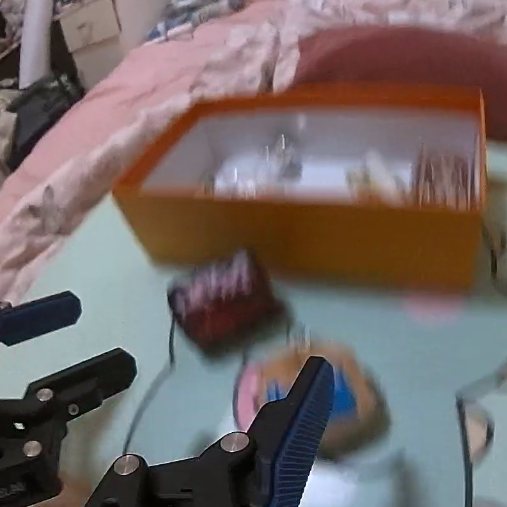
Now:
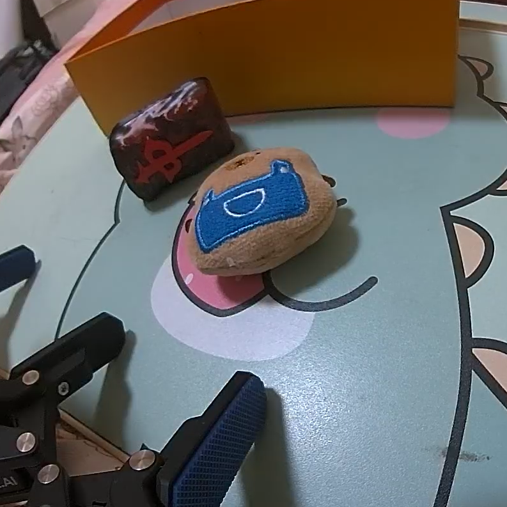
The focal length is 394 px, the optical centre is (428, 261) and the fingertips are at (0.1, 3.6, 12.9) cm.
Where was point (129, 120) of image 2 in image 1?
[187, 289]
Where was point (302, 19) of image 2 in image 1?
[344, 223]
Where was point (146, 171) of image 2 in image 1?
[203, 332]
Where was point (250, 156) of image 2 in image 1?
[306, 350]
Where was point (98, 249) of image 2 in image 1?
[156, 385]
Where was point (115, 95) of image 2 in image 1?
[161, 235]
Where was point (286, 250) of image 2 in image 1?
[339, 441]
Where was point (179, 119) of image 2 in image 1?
[234, 299]
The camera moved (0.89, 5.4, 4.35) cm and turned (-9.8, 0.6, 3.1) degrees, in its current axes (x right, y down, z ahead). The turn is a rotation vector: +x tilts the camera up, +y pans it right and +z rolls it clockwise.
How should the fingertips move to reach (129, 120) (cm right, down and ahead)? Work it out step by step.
In image 1: (187, 289)
Lens distortion: too large to triangulate
Estimated depth: about 13.4 cm
Right of the camera: about -13.8 cm
Down from the camera: about -6.5 cm
From the fingertips = (right, down, depth) - fingertips = (-13.8, -6.5, 13.4) - (0.1, 3.6, 12.9) = (-13.9, -10.1, 0.5) cm
If I closed now, would that point be between the fingertips? no
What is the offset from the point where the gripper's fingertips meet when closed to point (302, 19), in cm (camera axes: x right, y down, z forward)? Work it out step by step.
In image 1: (344, 223)
Lens distortion: too large to triangulate
Estimated depth: about 14.1 cm
Right of the camera: about -5.5 cm
Down from the camera: about -10.5 cm
From the fingertips = (right, down, depth) - fingertips = (-5.5, -10.5, 14.1) - (0.1, 3.6, 12.9) = (-5.6, -14.1, 1.2) cm
If I closed now, would that point be between the fingertips? no
